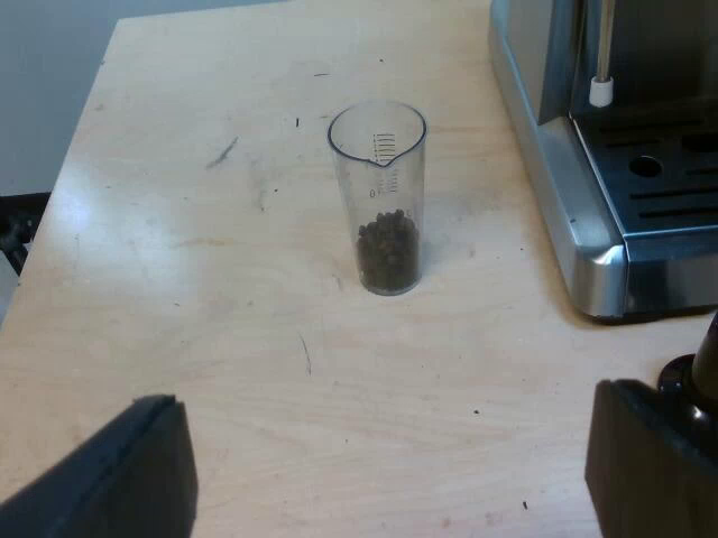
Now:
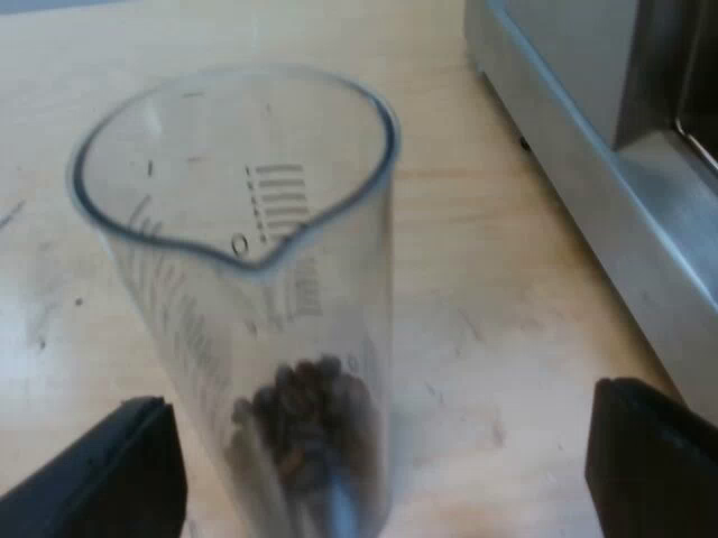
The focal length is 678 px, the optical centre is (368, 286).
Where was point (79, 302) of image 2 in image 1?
[276, 190]
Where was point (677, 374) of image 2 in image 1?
[547, 226]
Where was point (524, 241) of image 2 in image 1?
[501, 168]
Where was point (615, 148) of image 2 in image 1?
[539, 124]
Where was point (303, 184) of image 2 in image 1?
[394, 141]
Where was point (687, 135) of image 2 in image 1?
[572, 119]
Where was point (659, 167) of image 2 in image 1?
[554, 134]
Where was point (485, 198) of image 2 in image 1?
[485, 145]
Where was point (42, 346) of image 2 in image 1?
[262, 209]
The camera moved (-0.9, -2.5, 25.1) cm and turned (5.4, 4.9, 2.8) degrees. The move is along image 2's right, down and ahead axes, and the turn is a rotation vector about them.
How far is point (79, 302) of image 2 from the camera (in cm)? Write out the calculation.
In image 1: (276, 190)
Lens distortion: small
Without the rotation = (276, 190) rotated by (-5.4, -4.9, -2.8) degrees = (214, 260)
Shift in x = 214 − 79 = 135 px
Pixels from centre = 214 − 368 = -154 px
Depth = (focal length × move right − pixels from centre × move ahead) / shift = (678 × (-0.9) − (-154) × 25.1) / 135 = (-610.2 − (-3865.4)) / 135 = 3255.2 / 135 = 24.1 cm
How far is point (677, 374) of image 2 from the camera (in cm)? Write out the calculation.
In image 1: (547, 226)
Lens distortion: small
Without the rotation = (547, 226) rotated by (-5.4, -4.9, -2.8) degrees = (484, 284)
Shift in x = 484 − 677 = -193 px
Pixels from centre = 484 − 368 = 116 px
Depth = (focal length × move right − pixels from centre × move ahead) / shift = (678 × (-0.9) − 116 × 25.1) / (-193) = (-610.2 − 2911.6) / (-193) = -3521.8 / (-193) = 18.2 cm
